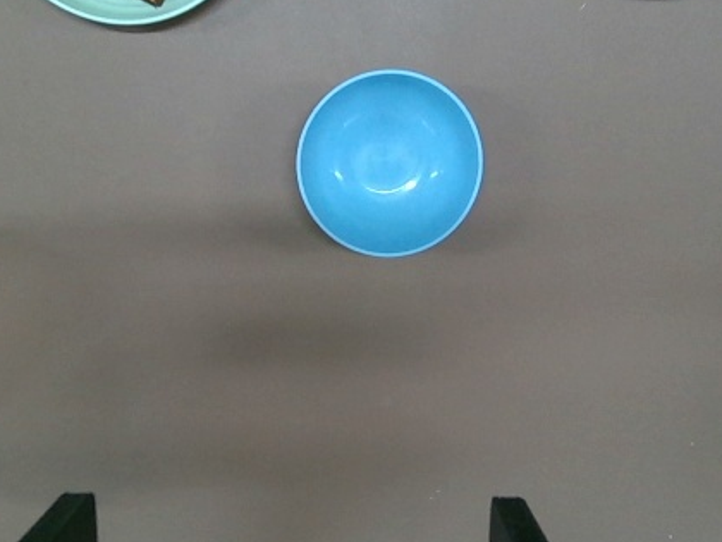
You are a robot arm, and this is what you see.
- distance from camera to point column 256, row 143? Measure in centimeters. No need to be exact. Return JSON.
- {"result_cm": 52}
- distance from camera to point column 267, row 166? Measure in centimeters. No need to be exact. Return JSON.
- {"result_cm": 53}
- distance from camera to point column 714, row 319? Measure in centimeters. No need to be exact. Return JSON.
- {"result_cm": 59}
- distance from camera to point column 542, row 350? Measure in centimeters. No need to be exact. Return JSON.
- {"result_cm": 58}
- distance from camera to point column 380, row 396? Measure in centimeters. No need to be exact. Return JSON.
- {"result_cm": 59}
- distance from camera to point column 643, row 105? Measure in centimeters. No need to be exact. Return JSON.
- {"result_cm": 53}
